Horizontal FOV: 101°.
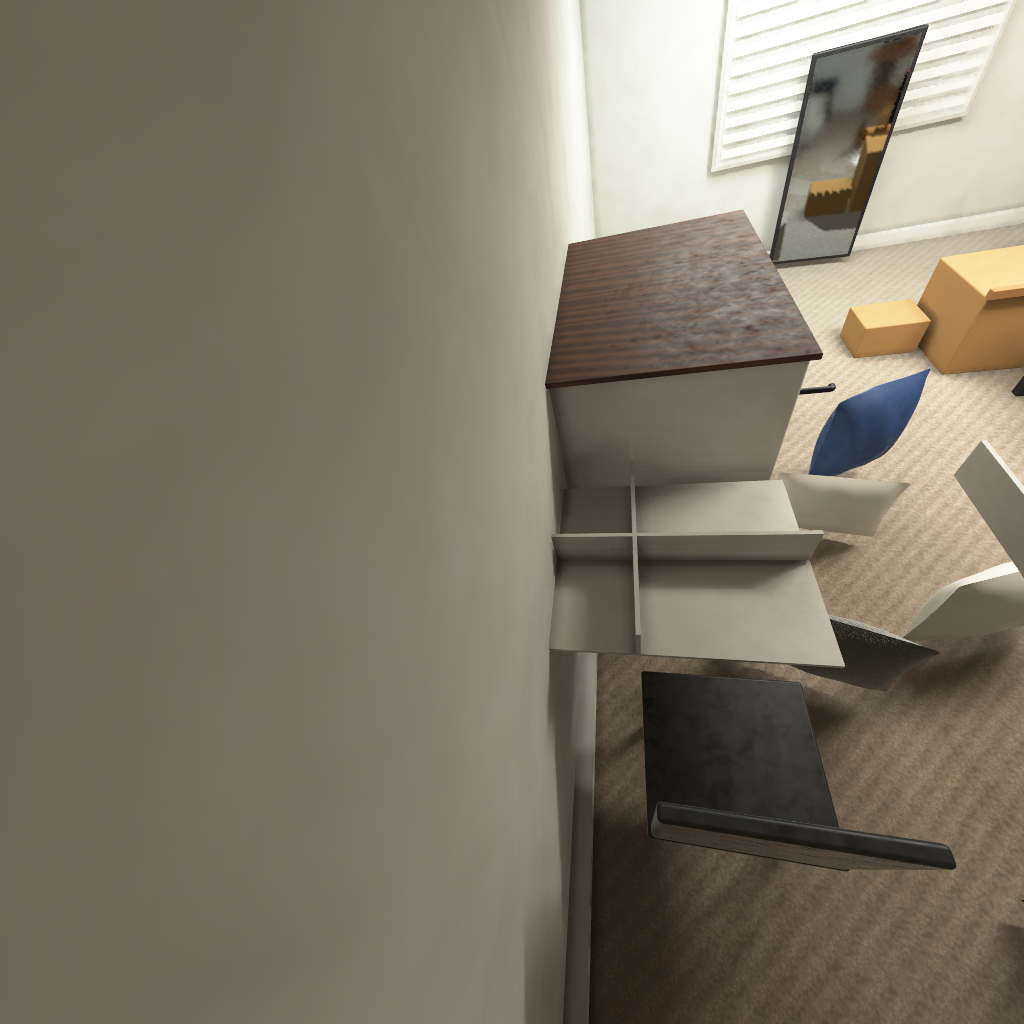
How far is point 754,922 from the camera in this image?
4.485 ft

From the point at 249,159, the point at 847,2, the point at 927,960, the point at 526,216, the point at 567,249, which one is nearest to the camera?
the point at 249,159

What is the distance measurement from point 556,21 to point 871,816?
3295 millimetres

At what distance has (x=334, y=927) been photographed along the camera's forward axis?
0.335 metres

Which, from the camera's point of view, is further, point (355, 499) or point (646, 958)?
point (646, 958)

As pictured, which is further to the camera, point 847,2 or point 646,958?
point 847,2

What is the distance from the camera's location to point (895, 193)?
3.489m

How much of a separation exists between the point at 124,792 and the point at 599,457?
1.476m

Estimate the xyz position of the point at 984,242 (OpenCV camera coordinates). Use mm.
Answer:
(3830, -2185, 3419)

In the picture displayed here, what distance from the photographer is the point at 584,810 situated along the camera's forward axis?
1.588m

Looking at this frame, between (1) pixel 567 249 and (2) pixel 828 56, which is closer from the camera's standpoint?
(1) pixel 567 249

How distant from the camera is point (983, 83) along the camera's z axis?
9.740ft

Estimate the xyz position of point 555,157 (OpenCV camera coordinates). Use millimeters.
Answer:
(168, -1367, 1626)

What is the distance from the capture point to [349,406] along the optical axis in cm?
37.2

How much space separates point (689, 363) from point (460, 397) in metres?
0.840

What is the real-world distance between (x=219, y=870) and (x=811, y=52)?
4862 mm

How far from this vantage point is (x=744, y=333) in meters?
1.214

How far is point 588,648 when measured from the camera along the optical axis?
1192 mm

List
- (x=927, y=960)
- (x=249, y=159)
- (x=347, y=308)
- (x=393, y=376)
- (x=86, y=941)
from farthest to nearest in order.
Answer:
(x=927, y=960) > (x=393, y=376) > (x=347, y=308) > (x=249, y=159) > (x=86, y=941)

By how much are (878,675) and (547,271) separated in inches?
69.27

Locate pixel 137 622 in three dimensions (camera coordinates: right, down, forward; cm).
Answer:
(-18.5, 5.4, 20.8)

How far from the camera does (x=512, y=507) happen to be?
884 mm

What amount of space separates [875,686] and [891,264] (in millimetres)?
3842
